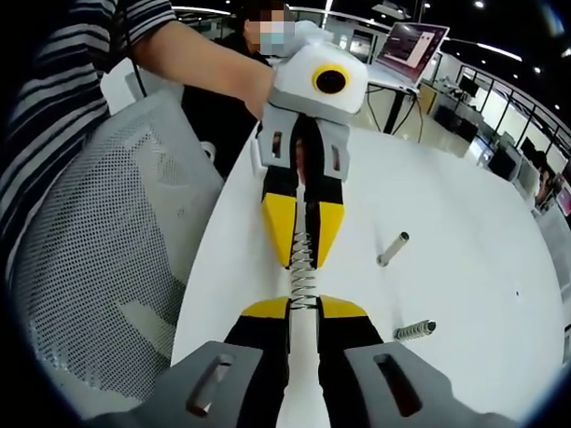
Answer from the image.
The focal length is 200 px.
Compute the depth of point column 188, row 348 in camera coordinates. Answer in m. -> Close to 0.147 metres.
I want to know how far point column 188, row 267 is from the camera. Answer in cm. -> Estimated at 23.6 centimetres.
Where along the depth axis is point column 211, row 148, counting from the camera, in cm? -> 69.4 centimetres from the camera.
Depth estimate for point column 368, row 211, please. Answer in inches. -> 11.0 inches, roughly.
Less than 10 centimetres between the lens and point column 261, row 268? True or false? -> False.
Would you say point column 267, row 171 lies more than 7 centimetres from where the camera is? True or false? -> True.
